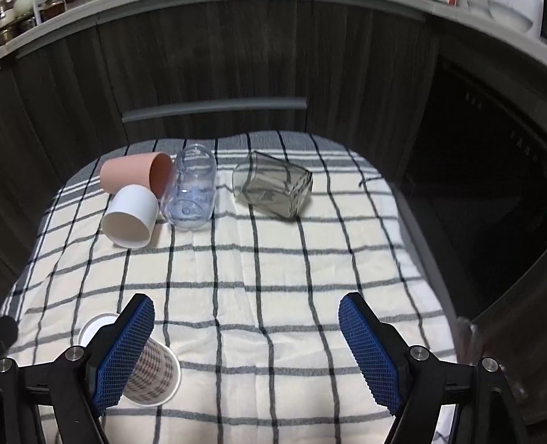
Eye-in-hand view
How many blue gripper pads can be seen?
Two blue pads.
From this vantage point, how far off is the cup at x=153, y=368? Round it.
19 centimeters
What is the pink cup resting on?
The pink cup is resting on a checked cloth.
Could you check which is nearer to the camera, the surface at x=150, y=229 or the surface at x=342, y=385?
The surface at x=342, y=385
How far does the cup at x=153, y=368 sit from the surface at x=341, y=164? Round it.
42 centimeters
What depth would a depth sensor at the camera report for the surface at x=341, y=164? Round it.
47 centimeters
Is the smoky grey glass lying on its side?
Yes, it is.
